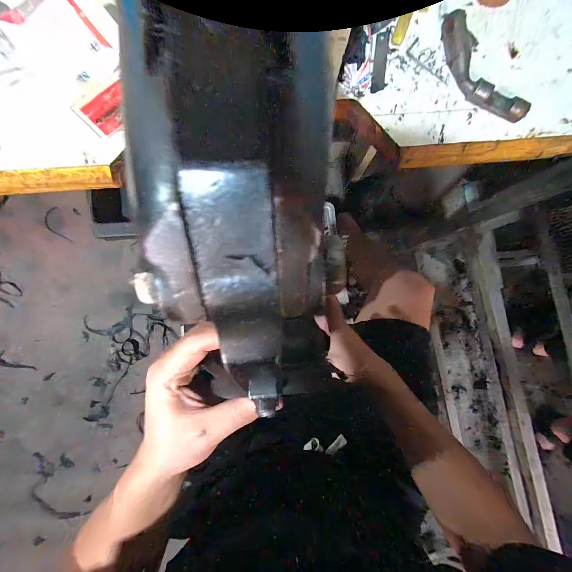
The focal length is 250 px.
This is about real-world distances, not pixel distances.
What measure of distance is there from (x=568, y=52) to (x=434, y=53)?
19.6 centimetres

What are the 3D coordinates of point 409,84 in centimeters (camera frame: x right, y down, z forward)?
(16.8, -27.4, 34.4)

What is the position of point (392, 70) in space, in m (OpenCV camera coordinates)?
(0.145, -0.294, 0.344)

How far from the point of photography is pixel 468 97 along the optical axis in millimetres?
346

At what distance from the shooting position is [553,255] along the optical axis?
37.4 centimetres

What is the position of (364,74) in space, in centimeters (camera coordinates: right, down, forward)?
(10.0, -27.0, 32.2)

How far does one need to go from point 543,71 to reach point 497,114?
4.05 inches

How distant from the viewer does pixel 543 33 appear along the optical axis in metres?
0.360

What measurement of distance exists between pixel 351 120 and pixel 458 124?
14.3 centimetres

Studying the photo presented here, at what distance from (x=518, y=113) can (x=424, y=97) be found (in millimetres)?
122

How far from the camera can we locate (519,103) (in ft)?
1.075

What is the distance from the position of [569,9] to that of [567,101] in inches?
5.51

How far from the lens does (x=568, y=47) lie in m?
0.358

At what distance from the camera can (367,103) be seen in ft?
1.107

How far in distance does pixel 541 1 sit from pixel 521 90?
5.65 inches

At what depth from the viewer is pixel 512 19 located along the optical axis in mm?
358

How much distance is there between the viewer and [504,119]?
34.2 centimetres

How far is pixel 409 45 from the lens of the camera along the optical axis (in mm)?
345
